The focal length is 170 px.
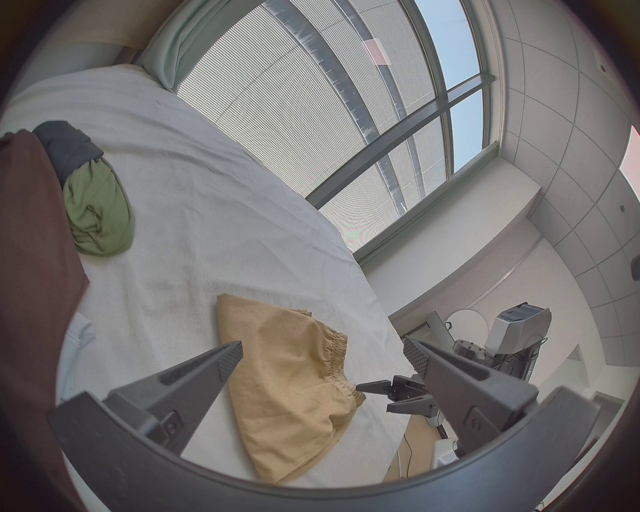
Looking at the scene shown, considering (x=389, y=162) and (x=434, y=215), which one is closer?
(x=389, y=162)

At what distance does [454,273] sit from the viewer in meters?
1.681

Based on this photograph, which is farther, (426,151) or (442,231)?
(442,231)

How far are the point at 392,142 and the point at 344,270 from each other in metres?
1.166

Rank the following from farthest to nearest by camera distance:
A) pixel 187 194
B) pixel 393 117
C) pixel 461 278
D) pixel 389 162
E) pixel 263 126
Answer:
pixel 461 278, pixel 389 162, pixel 393 117, pixel 263 126, pixel 187 194

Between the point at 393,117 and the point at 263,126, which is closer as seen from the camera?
the point at 263,126

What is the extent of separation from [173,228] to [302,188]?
1.306 m

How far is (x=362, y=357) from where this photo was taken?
0.465 meters

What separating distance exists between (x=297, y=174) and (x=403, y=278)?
160.1 centimetres

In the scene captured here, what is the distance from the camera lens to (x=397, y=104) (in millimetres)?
1084

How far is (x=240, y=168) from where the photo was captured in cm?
62.4

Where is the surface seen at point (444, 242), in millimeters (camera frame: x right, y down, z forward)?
(1442, -161, 1746)

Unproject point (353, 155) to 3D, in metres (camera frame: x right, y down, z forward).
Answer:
(0.286, -0.876, 1.347)

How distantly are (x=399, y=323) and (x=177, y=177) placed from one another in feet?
9.074

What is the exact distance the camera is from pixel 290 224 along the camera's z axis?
699 millimetres

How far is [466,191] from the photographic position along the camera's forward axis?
1705 mm

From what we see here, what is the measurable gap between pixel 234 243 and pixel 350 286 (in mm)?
620

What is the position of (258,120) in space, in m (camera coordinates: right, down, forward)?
(-0.385, -0.842, 0.865)

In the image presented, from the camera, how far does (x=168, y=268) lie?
19.2cm

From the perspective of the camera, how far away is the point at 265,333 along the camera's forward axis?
0.235m

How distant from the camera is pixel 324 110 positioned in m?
0.969

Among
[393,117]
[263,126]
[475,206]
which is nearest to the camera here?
[263,126]

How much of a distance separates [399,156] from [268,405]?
6.156ft
